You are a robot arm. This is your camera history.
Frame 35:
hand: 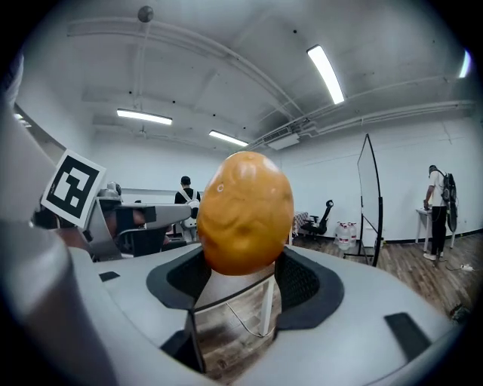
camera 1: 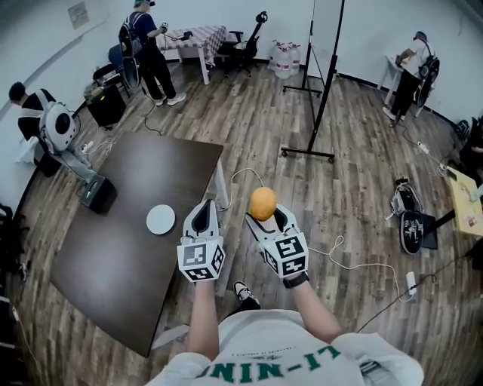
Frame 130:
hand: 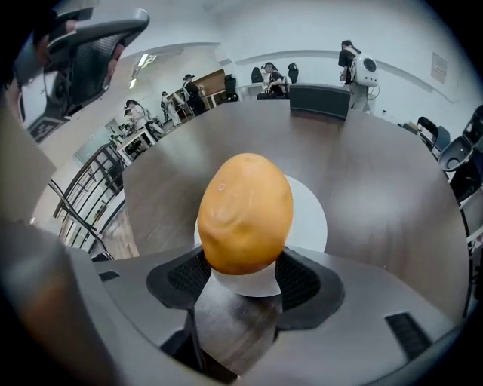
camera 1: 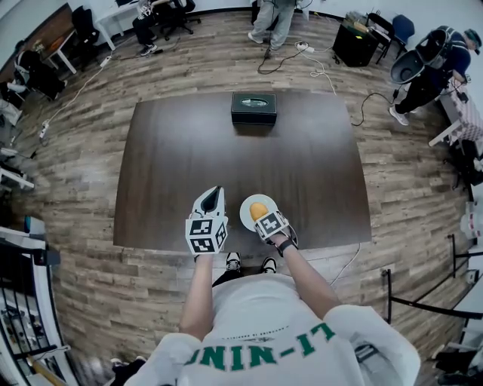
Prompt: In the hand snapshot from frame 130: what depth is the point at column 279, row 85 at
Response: 2.01 m.

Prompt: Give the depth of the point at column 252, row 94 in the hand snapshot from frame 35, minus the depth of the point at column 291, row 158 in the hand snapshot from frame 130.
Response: 2.15 m.

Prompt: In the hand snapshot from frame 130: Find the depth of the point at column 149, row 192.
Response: 0.25 m.

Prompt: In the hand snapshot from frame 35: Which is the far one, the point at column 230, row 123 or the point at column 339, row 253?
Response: The point at column 230, row 123.

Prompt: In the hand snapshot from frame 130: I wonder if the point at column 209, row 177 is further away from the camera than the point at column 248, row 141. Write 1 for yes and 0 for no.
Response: 0

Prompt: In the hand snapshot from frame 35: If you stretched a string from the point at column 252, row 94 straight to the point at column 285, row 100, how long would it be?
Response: 0.96 m.

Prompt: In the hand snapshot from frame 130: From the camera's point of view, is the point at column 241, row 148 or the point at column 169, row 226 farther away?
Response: The point at column 241, row 148.

